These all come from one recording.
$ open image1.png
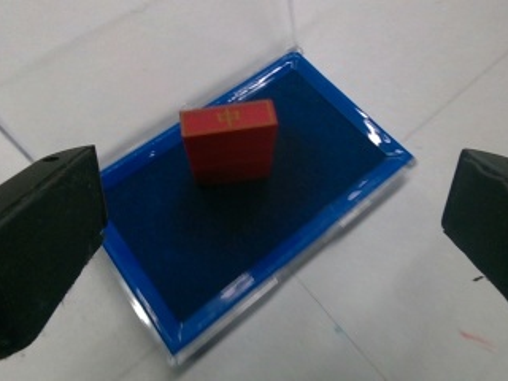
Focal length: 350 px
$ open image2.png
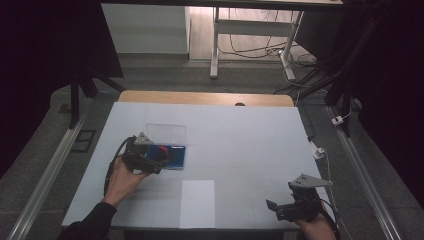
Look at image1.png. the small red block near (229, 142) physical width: 0.03 m.
